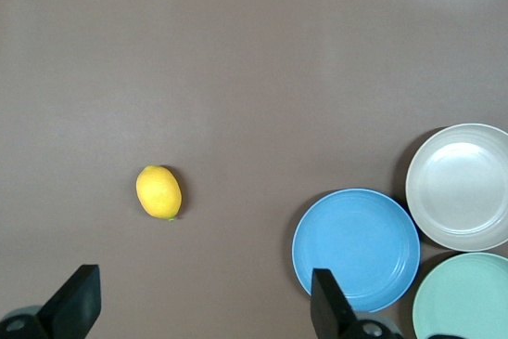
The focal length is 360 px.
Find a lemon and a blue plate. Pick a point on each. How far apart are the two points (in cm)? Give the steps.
Lemon: at (157, 187), depth ≈ 53.7 cm
Blue plate: at (354, 233), depth ≈ 57.3 cm
Gap across the image ≈ 31.8 cm
Depth gap = 57.3 - 53.7 = 3.6 cm
Total distance = sqrt(gap across the image^2 + depth gap^2) = sqrt(31.8^2 + 3.6^2) = 32.0 cm
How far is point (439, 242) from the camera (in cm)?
55.2
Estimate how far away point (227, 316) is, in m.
0.593
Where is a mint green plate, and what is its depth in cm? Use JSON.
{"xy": [470, 298], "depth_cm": 56.1}
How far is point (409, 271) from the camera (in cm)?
55.8
